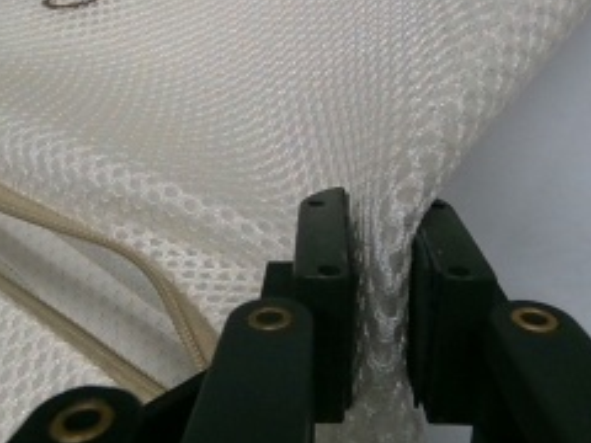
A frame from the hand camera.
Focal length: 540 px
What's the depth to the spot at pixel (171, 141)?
Approximately 0.154 metres.
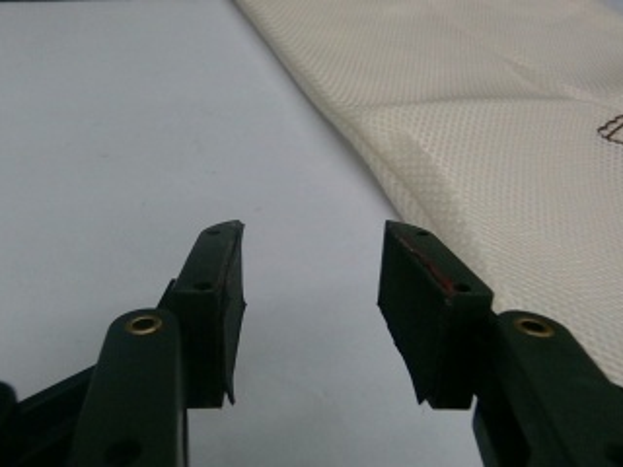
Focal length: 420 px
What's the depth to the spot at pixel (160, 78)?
Approximately 0.246 metres.
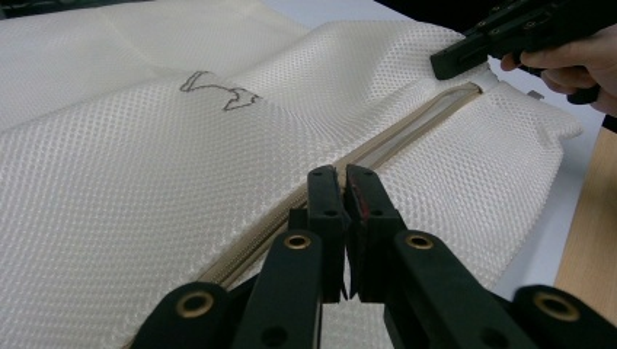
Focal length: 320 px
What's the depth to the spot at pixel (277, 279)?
Approximately 0.062 metres.
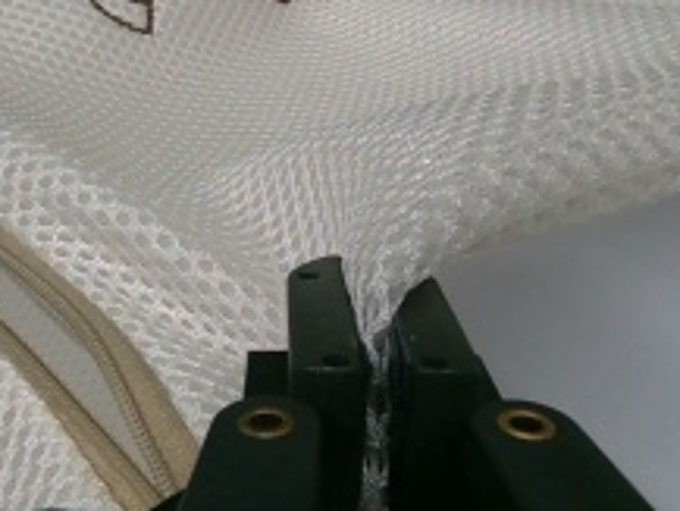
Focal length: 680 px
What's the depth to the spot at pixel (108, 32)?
Approximately 0.222 metres.
